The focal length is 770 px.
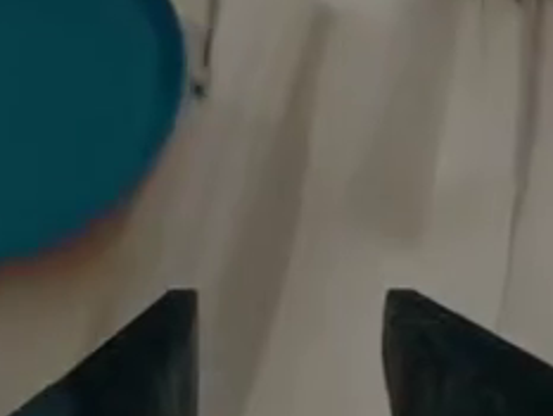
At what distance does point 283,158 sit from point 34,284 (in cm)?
15.6

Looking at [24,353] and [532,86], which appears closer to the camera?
[24,353]

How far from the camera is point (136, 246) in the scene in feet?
1.282

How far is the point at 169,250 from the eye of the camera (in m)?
0.392

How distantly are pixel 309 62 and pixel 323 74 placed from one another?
0.012 metres

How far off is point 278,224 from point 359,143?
74 millimetres

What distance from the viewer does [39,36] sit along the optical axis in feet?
1.124

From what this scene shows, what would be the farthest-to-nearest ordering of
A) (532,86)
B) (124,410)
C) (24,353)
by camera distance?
(532,86), (24,353), (124,410)

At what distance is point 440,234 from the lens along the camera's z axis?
1.387ft

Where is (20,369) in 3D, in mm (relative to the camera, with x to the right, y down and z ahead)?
(-110, 69, 325)

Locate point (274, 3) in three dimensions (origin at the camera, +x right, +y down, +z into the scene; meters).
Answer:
(-0.002, -0.131, 0.494)

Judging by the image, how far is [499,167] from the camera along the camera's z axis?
0.452 metres

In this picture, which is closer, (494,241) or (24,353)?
(24,353)

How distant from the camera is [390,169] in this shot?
1.441ft

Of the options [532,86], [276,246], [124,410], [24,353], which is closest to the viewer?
[124,410]

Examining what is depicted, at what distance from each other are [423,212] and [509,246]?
4.9cm

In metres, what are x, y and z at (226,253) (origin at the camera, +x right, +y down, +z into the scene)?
(-0.026, 0.023, 0.396)

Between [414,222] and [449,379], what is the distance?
347 millimetres

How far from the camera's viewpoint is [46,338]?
1.097ft

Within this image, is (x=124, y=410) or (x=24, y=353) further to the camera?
(x=24, y=353)

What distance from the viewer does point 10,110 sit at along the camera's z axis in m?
0.329

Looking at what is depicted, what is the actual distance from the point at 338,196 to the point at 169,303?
0.330 m

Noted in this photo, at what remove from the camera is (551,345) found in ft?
1.312
